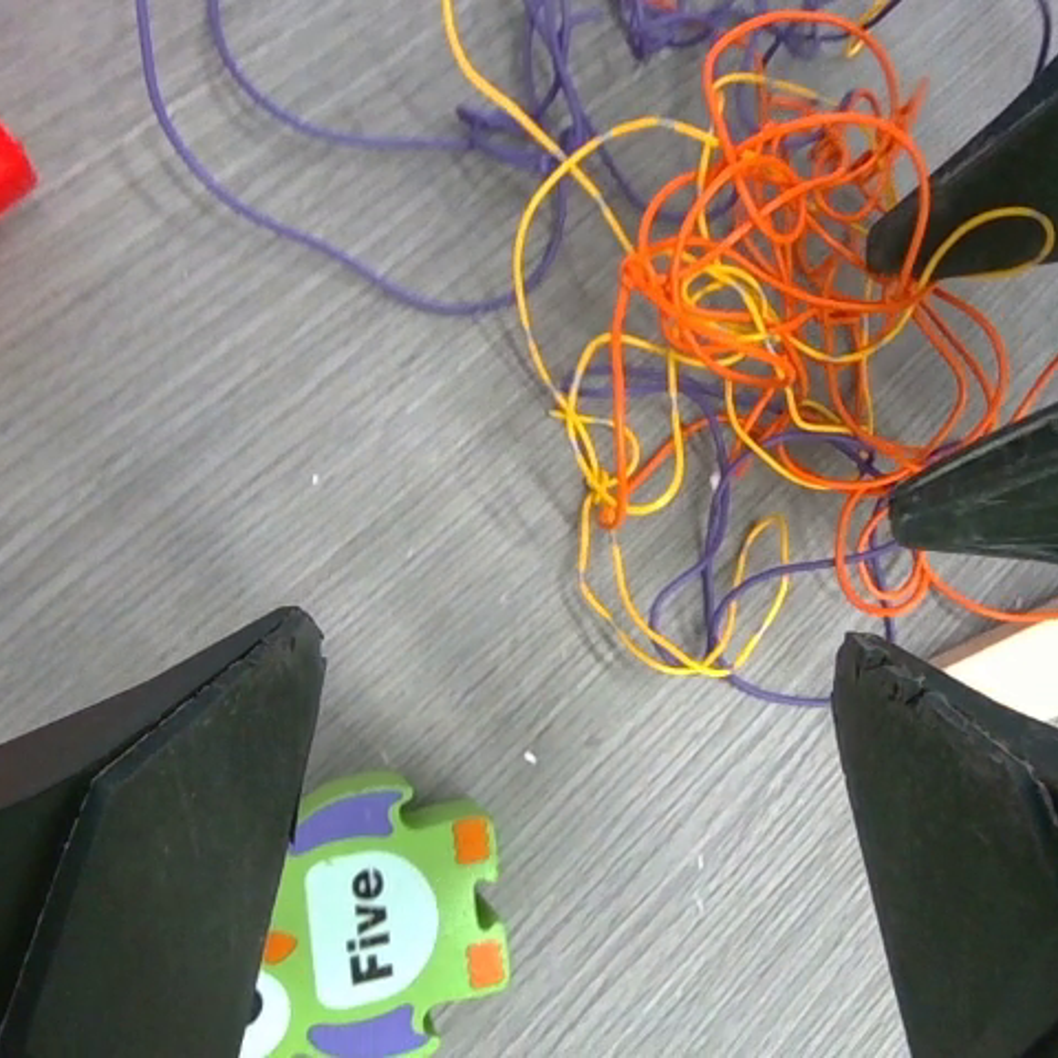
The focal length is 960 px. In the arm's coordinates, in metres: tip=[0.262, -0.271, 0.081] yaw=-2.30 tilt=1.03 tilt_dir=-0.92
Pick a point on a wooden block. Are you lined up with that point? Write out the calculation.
Wooden block: at (1052, 662)
Spot straight below the gripper: (484, 650)
Error right in the image ≈ 0.148 m
Error up in the image ≈ -0.004 m
Image right, in the arm's axes = (cos(yaw), sin(yaw)) = (cos(-2.30), sin(-2.30)) = (-0.666, -0.746)
Image up, in the arm's axes = (-sin(yaw), cos(yaw)) = (0.746, -0.666)
Move = error right × image right + error up × image up = 0.148 × (-0.666, -0.746) + (-0.004) × (0.746, -0.666) = (-0.102, -0.108) m
Goal = tip + move = (0.262, -0.271) + (-0.102, -0.108) = (0.160, -0.379) m
Distance to move = √((-0.102)² + (-0.108)²) = 0.149 m
Lined up (within 0.02 m)? 0.149 ≥ 0.02, so no
